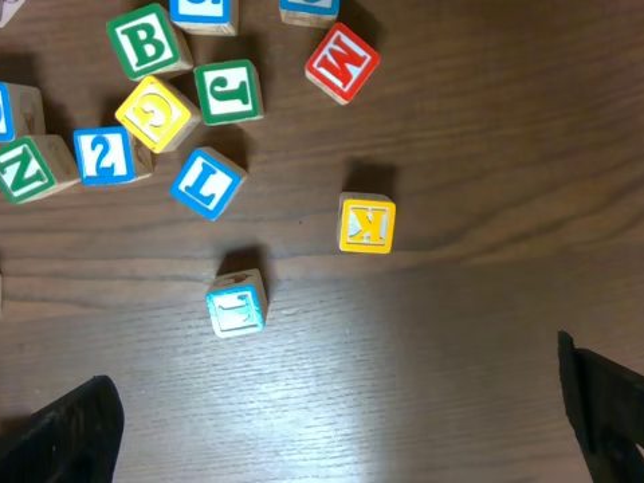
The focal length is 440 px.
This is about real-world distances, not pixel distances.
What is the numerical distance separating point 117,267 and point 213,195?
0.093 meters

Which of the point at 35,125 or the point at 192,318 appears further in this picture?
the point at 192,318

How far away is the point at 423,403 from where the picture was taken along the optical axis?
31.5cm

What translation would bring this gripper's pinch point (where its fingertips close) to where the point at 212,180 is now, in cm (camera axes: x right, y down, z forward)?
(-6.1, -6.8, 14.6)

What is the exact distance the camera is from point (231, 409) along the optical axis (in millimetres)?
311

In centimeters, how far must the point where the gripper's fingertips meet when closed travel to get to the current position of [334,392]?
22.8

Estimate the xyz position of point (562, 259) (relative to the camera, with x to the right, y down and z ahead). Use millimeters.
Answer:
(163, 12, 291)

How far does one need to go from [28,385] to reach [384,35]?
0.330 meters

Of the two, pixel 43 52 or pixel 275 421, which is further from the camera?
pixel 275 421

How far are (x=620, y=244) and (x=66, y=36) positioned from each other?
37.1 centimetres

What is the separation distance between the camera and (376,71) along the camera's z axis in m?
0.258

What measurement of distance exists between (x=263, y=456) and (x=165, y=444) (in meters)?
0.072

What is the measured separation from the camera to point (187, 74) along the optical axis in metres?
0.254

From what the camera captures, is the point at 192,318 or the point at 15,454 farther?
the point at 192,318

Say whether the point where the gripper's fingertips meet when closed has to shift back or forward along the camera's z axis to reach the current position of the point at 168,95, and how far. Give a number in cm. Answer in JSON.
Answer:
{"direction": "forward", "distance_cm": 13.4}

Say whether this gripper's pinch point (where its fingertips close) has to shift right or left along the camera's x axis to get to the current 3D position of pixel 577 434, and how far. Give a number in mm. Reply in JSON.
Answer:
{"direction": "right", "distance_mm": 53}

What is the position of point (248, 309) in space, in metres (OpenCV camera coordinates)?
(-0.043, 0.040, 0.260)

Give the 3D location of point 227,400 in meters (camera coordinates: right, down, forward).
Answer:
(-0.067, 0.113, 0.309)

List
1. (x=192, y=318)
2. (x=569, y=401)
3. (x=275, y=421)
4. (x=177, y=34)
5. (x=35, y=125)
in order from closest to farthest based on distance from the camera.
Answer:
1. (x=569, y=401)
2. (x=177, y=34)
3. (x=35, y=125)
4. (x=192, y=318)
5. (x=275, y=421)

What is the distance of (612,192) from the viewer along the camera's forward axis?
28.0 centimetres

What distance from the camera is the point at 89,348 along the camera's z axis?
0.296 metres

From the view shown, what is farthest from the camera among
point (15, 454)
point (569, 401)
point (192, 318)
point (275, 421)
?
point (275, 421)

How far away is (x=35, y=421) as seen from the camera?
0.073 m

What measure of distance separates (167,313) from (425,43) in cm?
23.6

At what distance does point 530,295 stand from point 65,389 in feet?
1.080

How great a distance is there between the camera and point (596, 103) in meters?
0.266

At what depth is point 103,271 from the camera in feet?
0.929
